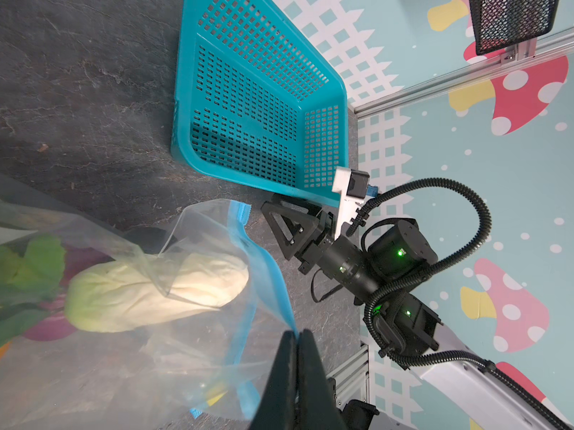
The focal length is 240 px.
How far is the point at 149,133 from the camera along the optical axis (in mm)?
314

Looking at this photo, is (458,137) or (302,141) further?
(458,137)

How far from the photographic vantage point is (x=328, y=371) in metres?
0.592

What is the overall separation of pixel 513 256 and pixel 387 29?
0.580 m

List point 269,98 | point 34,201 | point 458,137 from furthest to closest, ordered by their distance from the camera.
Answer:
point 458,137, point 269,98, point 34,201

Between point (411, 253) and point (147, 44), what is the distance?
1.384 feet

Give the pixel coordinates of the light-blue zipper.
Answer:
(266, 267)

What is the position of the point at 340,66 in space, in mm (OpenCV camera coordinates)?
(151, -384, 650)

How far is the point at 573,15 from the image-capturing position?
1.563 feet

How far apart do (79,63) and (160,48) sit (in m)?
0.102

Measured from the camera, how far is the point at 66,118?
0.255 metres

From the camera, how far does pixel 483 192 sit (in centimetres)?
60.4

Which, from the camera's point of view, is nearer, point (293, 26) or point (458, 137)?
point (293, 26)

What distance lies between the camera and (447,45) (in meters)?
0.570

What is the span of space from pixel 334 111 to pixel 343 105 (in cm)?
2.3

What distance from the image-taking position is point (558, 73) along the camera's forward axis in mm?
530

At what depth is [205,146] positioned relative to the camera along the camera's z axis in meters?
0.370

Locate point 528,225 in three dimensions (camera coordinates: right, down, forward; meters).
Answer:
(0.568, 0.022, 0.544)

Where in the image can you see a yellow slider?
(216, 398)
